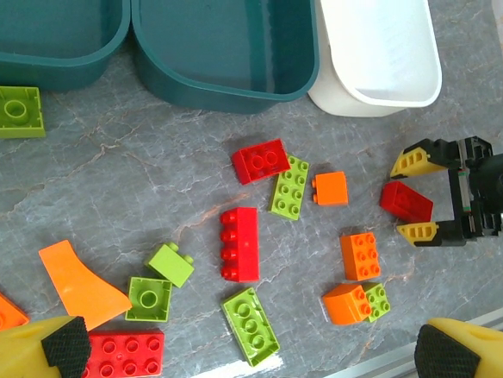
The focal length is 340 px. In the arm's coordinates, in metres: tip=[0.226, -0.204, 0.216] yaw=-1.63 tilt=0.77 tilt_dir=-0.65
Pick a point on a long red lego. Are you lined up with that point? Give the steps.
Long red lego: pixel (239, 222)
Going straight down, the gripper lands at: (140, 291)
Offset right in the picture ≈ 0.079 m
Offset up in the picture ≈ 0.055 m
Picture right, in the arm's axes = (cos(yaw), sin(yaw)) = (cos(-1.63), sin(-1.63)) = (-0.059, -0.998)
Picture up, in the arm's axes = (-sin(yaw), cos(yaw)) = (0.998, -0.059)
Move = offset right * picture right + offset up * picture up = 0.079 * (-0.059, -0.998) + 0.055 * (0.998, -0.059) = (0.050, -0.082) m
Goal = tip + move = (0.226, -0.204) + (0.050, -0.082) = (0.276, -0.286) m
Length of the move = sqrt(0.050^2 + (-0.082)^2) = 0.096 m
Lined up (within 0.02 m)? 0.096 >= 0.02, so no
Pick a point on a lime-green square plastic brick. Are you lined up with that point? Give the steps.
Lime-green square plastic brick: pixel (14, 105)
Going straight down, the gripper lands at: (140, 291)
Offset right in the picture ≈ -0.092 m
Offset up in the picture ≈ 0.133 m
Picture right, in the arm's axes = (cos(yaw), sin(yaw)) = (cos(-1.63), sin(-1.63)) = (-0.059, -0.998)
Picture up, in the arm's axes = (-sin(yaw), cos(yaw)) = (0.998, -0.059)
Move = offset right * picture right + offset up * picture up = -0.092 * (-0.059, -0.998) + 0.133 * (0.998, -0.059) = (0.138, 0.084) m
Goal = tip + move = (0.226, -0.204) + (0.138, 0.084) = (0.364, -0.120) m
Length of the move = sqrt(0.138^2 + 0.084^2) = 0.162 m
Lined up (within 0.02 m)? 0.162 >= 0.02, so no
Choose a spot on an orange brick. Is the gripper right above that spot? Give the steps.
Orange brick: pixel (360, 255)
Going straight down, the gripper lands at: (140, 291)
Offset right in the picture ≈ 0.221 m
Offset up in the picture ≈ 0.027 m
Picture right, in the arm's axes = (cos(yaw), sin(yaw)) = (cos(-1.63), sin(-1.63)) = (-0.059, -0.998)
Picture up, in the arm's axes = (-sin(yaw), cos(yaw)) = (0.998, -0.059)
Move = offset right * picture right + offset up * picture up = 0.221 * (-0.059, -0.998) + 0.027 * (0.998, -0.059) = (0.014, -0.222) m
Goal = tip + move = (0.226, -0.204) + (0.014, -0.222) = (0.240, -0.426) m
Length of the move = sqrt(0.014^2 + (-0.222)^2) = 0.222 m
Lined up (within 0.02 m)? 0.222 >= 0.02, so no
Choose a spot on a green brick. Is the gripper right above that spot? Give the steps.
Green brick: pixel (253, 331)
Going straight down, the gripper lands at: (140, 291)
Offset right in the picture ≈ 0.102 m
Offset up in the picture ≈ -0.040 m
Picture right, in the arm's axes = (cos(yaw), sin(yaw)) = (cos(-1.63), sin(-1.63)) = (-0.059, -0.998)
Picture up, in the arm's axes = (-sin(yaw), cos(yaw)) = (0.998, -0.059)
Move = offset right * picture right + offset up * picture up = 0.102 * (-0.059, -0.998) + (-0.040) * (0.998, -0.059) = (-0.046, -0.099) m
Goal = tip + move = (0.226, -0.204) + (-0.046, -0.099) = (0.180, -0.303) m
Length of the move = sqrt((-0.046)^2 + (-0.099)^2) = 0.109 m
Lined up (within 0.02 m)? 0.109 >= 0.02, so no
